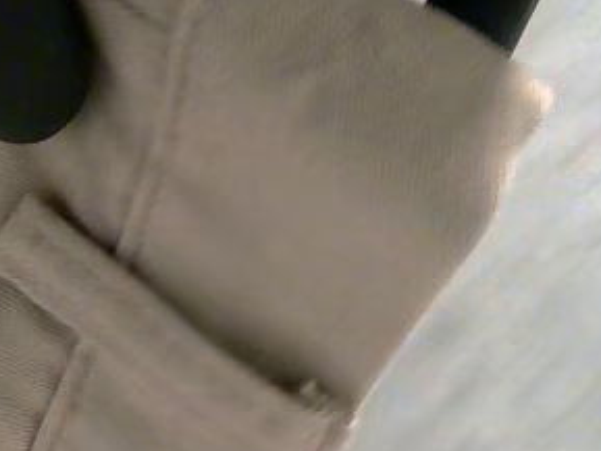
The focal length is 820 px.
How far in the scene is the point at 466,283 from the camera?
535 mm

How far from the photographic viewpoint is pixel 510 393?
509 mm

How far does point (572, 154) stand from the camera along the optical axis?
0.567 m

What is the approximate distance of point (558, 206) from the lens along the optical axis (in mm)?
553

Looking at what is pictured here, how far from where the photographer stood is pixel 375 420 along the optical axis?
1.660 ft

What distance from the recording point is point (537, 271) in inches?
21.15

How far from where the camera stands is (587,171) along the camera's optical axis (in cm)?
56.2

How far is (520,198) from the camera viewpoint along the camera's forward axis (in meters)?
0.557

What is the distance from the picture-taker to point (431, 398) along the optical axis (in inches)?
20.07

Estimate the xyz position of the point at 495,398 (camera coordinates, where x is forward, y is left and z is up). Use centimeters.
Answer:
(50.9, -11.1, -9.9)
